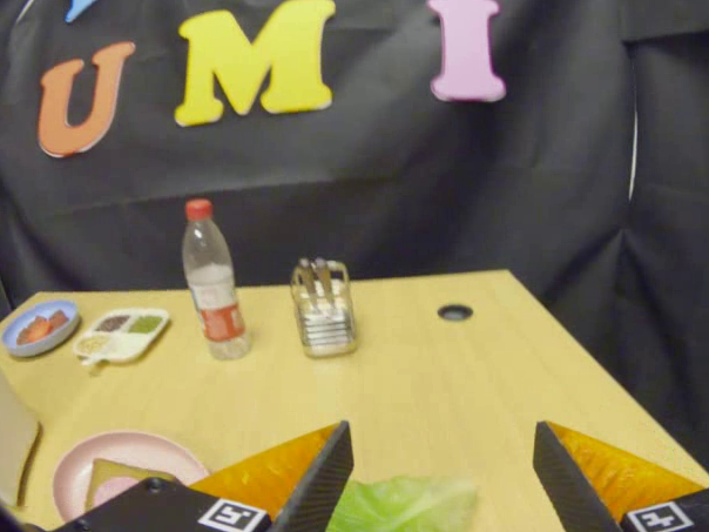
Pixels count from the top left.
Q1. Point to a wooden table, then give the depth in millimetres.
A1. (x=425, y=382), 411 mm

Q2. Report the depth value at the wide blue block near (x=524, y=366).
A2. not in frame

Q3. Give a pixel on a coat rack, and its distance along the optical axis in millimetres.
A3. coat rack not visible

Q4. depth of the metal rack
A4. 479 mm

